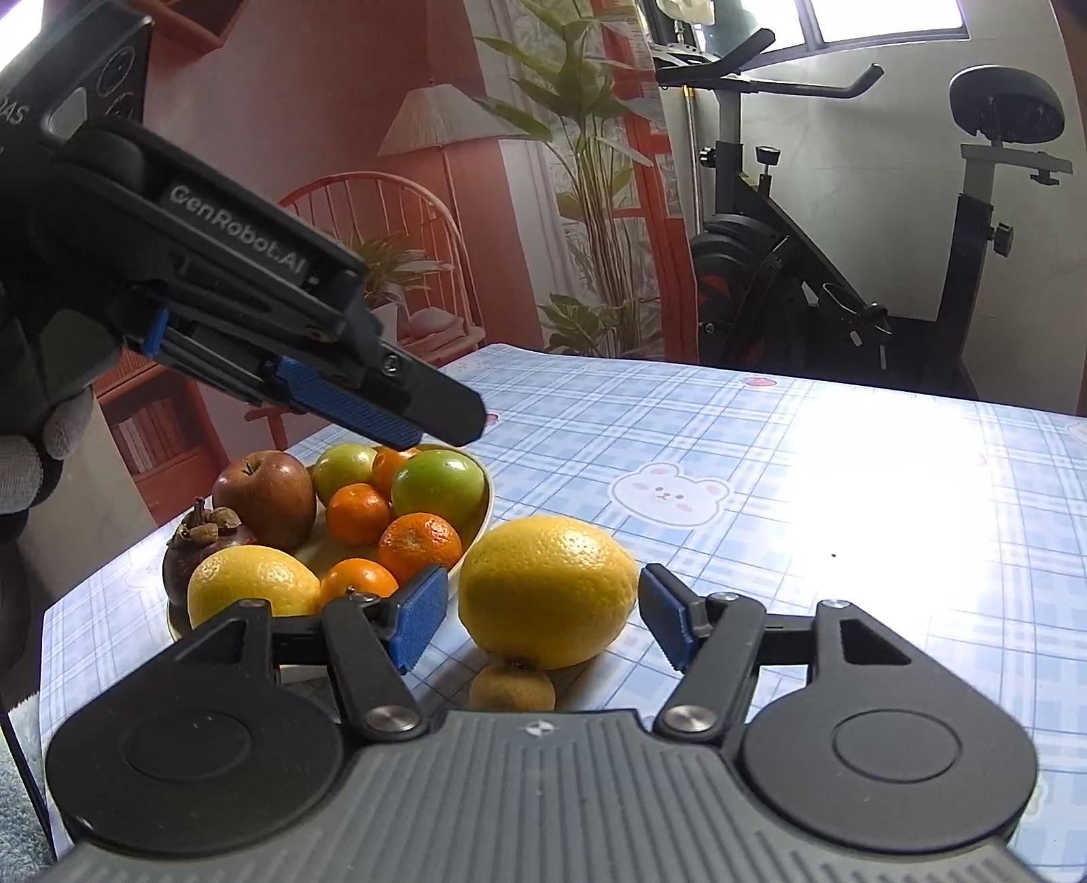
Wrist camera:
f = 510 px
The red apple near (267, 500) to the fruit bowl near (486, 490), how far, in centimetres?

Roughly 12.3 centimetres in a straight line.

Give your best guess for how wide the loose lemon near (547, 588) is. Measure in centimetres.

Something like 5.9 centimetres.

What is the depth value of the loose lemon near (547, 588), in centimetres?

15.4 centimetres or so.

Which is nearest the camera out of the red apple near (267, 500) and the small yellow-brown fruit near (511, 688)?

Pretty sure it's the small yellow-brown fruit.

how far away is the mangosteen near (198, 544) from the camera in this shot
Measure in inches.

Looks like 7.9 inches.

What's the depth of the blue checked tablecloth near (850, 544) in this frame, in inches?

It's 7.6 inches away.

